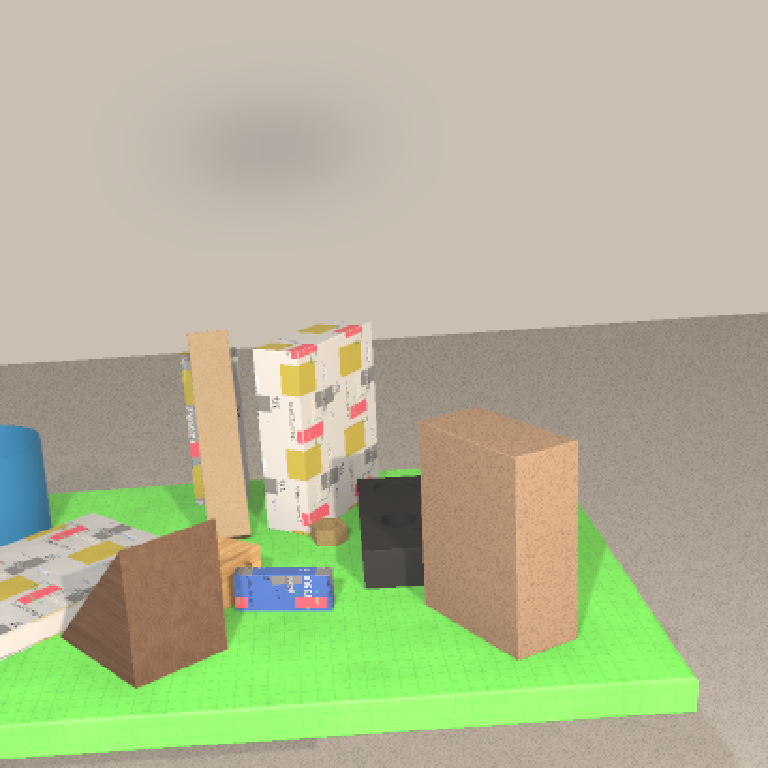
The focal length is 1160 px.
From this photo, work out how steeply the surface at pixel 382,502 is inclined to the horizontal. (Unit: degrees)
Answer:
5
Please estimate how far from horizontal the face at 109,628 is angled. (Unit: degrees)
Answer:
90
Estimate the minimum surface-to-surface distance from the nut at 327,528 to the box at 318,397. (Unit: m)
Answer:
0.007
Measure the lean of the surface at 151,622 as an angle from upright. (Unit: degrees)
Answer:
0
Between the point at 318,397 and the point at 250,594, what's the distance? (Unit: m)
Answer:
0.235
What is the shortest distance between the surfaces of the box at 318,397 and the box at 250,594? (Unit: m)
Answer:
0.150
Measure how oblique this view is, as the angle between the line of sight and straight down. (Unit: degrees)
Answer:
75
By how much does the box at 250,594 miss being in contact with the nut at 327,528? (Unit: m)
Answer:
0.124
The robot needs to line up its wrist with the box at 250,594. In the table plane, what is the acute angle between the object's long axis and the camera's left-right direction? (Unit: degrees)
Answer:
4
